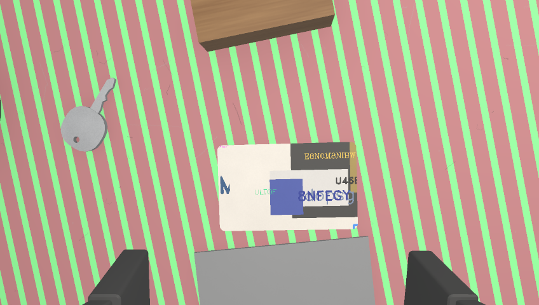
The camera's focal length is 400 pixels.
The horizontal offset in the image from the tool tip to the key is 11 centimeters to the left.
The horizontal offset in the image from the tool tip to the spot at [517, 35] is 15 centimeters to the right.
The horizontal offset in the image from the tool tip to the spot at [437, 73] is 10 centimeters to the right.
The horizontal offset in the image from the tool tip to the spot at [40, 208] is 15 centimeters to the left.
Compared with the jaws, the card is off to the right.
Depth-wise, along the approach, the card lies in front of the fingers by 11 centimeters.
The block at [256, 20] lies roughly 15 centimeters from the fingertips.
Along the tool axis, the key sits beyond the tool tip by 13 centimeters.
